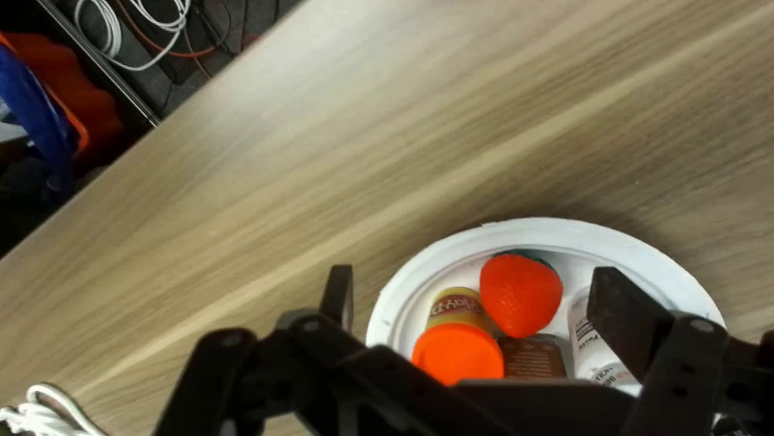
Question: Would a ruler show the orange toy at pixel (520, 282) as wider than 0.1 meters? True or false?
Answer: False.

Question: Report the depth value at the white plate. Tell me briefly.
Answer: It's roughly 0.242 meters from the lens.

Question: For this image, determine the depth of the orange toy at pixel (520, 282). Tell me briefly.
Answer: Roughly 0.241 meters.

